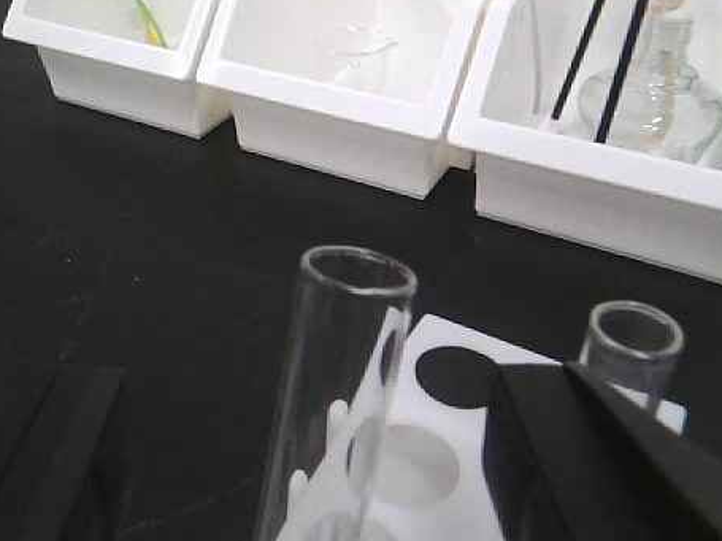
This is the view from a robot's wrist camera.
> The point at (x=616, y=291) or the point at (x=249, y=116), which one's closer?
Of the point at (x=249, y=116) and the point at (x=616, y=291), the shallower in depth is the point at (x=616, y=291).
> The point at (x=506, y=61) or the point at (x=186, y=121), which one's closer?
Of the point at (x=186, y=121) and the point at (x=506, y=61), the shallower in depth is the point at (x=506, y=61).
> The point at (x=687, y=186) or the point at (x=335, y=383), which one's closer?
Of the point at (x=335, y=383) and the point at (x=687, y=186), the shallower in depth is the point at (x=335, y=383).
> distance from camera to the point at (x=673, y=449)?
The point at (x=673, y=449) is at a depth of 9.0 cm.
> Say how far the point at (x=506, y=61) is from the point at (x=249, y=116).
The distance of the point at (x=506, y=61) from the point at (x=249, y=116) is about 15.6 cm.
